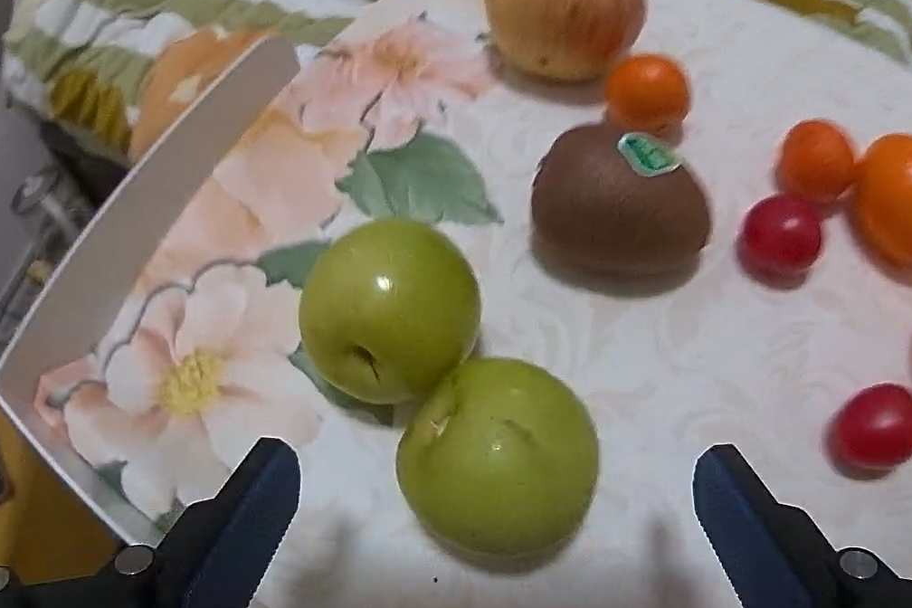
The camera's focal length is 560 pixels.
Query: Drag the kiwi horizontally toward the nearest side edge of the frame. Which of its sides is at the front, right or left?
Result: right
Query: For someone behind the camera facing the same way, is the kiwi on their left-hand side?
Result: no
